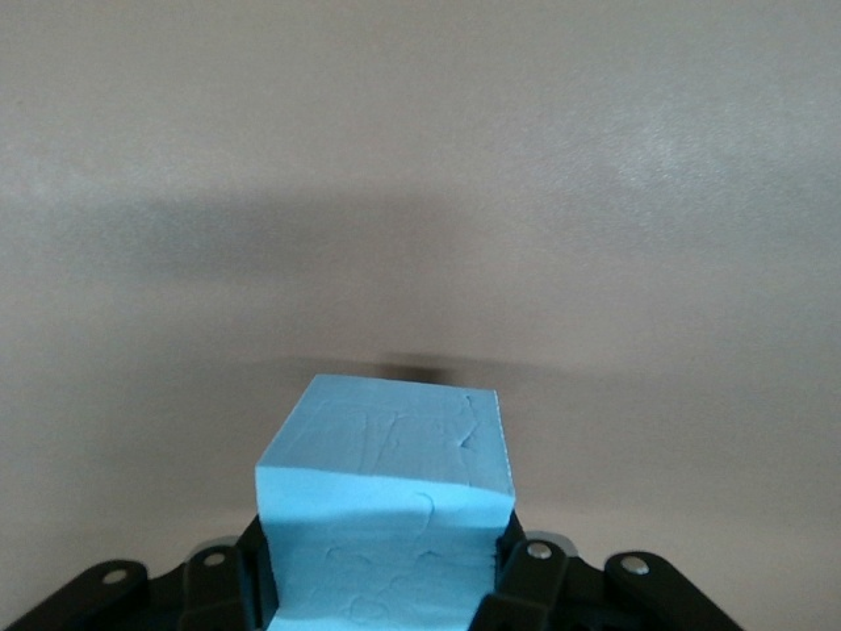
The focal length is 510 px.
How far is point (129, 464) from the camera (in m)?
0.214
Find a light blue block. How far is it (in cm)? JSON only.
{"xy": [386, 489], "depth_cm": 11.6}
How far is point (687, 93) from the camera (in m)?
0.177
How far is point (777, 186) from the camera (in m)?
0.183
